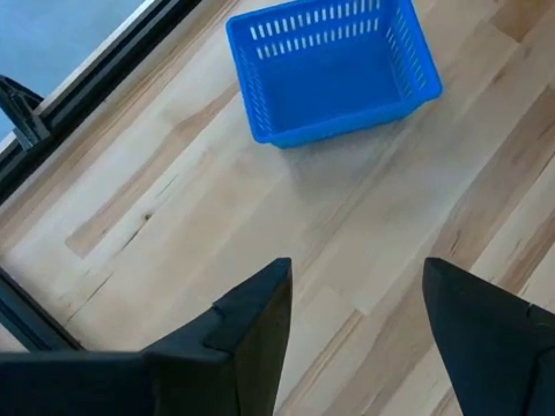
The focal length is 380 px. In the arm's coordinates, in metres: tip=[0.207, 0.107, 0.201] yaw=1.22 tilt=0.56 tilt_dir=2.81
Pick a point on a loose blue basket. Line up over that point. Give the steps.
Loose blue basket: at (328, 64)
Where the gripper would land: (345, 285)
Error right in the picture ≈ -0.013 m
Error up in the picture ≈ 0.207 m
Picture right, in the arm's axes = (cos(yaw), sin(yaw)) = (cos(1.22), sin(1.22)) = (0.344, 0.939)
Picture up, in the arm's axes = (-sin(yaw), cos(yaw)) = (-0.939, 0.344)
Move = error right × picture right + error up × picture up = -0.013 × (0.344, 0.939) + 0.207 × (-0.939, 0.344) = (-0.199, 0.059) m
Goal = tip + move = (0.207, 0.107) + (-0.199, 0.059) = (0.008, 0.166) m
Length of the move = √((-0.199)² + 0.059²) = 0.208 m
Lined up before moving (within 0.02 m)? 0.208 ≥ 0.02, so no
